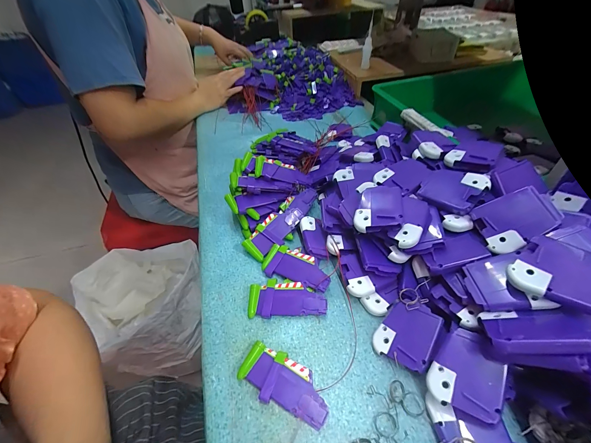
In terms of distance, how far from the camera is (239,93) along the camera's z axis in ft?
2.147

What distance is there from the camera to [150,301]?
73.6cm

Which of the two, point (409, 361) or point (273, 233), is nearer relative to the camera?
point (409, 361)

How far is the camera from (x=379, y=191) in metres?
0.316

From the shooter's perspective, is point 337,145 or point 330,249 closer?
point 330,249

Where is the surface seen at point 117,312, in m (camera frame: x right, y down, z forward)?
(-0.481, 0.245, 0.715)

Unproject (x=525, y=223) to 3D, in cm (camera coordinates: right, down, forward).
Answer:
(21.2, 0.2, 24.5)

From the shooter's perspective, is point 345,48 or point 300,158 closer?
point 300,158

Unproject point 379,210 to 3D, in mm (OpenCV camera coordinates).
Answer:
(93, -12, 295)

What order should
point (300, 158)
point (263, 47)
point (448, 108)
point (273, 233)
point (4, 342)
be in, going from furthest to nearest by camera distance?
1. point (263, 47)
2. point (448, 108)
3. point (300, 158)
4. point (273, 233)
5. point (4, 342)

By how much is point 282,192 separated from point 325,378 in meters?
0.243

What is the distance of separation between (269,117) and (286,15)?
0.742 meters

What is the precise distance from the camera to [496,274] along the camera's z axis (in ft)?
0.800

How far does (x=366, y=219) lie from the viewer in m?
0.293

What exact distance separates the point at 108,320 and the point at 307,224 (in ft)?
2.158

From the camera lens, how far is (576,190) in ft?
0.819

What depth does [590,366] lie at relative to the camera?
0.170 metres

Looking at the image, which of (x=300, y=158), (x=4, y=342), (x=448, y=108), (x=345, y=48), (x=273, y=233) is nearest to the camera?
(x=4, y=342)

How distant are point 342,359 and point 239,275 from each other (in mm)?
156

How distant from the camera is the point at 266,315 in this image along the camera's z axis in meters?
0.299

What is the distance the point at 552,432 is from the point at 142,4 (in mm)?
938

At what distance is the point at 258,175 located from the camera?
394mm

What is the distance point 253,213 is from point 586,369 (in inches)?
13.31
